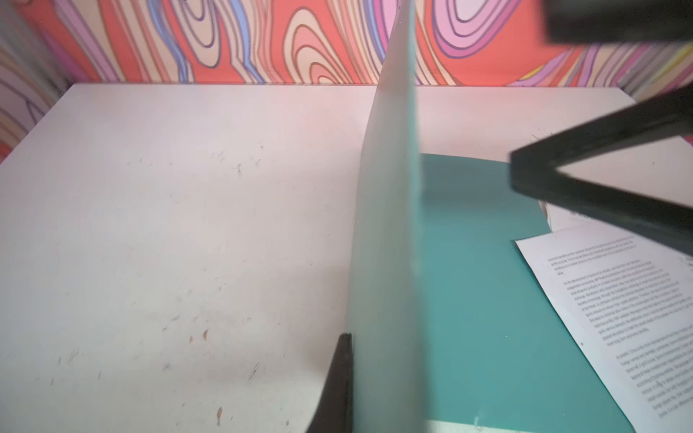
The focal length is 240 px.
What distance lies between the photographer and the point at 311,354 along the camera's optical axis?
225mm

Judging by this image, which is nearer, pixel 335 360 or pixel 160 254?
pixel 335 360

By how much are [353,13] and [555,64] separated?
1.495 feet

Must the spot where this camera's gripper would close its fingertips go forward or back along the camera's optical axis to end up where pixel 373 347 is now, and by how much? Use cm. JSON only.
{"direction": "back", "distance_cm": 2.3}

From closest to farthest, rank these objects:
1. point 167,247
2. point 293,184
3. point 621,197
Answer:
point 621,197 → point 167,247 → point 293,184

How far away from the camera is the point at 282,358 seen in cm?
22.2

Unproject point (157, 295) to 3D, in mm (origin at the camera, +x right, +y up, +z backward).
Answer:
(-193, -78, -245)

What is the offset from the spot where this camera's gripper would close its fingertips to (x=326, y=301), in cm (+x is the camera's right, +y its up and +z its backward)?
(-2.2, -3.5, -15.7)

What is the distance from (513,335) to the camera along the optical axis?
0.24 meters

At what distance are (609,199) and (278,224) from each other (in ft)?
0.91

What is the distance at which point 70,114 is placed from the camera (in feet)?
1.26

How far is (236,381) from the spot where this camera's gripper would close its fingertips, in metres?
0.17

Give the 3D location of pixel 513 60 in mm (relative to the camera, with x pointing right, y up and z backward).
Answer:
(351, 303, -515)

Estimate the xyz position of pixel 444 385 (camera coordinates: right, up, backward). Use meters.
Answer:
(0.086, -0.146, -0.218)

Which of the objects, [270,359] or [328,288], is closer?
[270,359]

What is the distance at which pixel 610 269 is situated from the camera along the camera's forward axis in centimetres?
29.2

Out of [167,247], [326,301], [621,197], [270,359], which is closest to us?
[621,197]

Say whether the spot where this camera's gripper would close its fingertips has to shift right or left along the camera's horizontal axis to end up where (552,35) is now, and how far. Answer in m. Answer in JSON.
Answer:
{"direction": "right", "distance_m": 0.038}

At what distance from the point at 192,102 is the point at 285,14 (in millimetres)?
214

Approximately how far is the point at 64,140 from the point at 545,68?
89.0 cm

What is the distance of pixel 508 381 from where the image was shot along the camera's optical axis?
8.78 inches

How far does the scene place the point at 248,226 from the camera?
294 mm

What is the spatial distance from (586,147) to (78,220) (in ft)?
1.48

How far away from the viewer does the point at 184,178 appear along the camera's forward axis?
12.89 inches

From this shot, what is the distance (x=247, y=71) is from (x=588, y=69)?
29.24 inches

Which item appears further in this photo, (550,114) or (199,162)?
(550,114)

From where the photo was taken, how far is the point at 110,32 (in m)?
0.41
